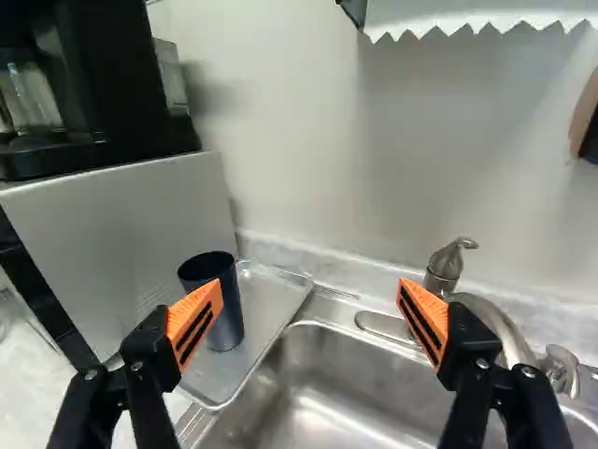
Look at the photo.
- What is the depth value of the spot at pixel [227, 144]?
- 56 cm.
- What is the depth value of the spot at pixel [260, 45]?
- 43 cm.
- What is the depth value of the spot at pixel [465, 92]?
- 34 cm.
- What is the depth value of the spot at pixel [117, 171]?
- 33 cm.
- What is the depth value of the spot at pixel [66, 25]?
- 26 cm.
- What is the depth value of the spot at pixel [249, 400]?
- 37 cm.
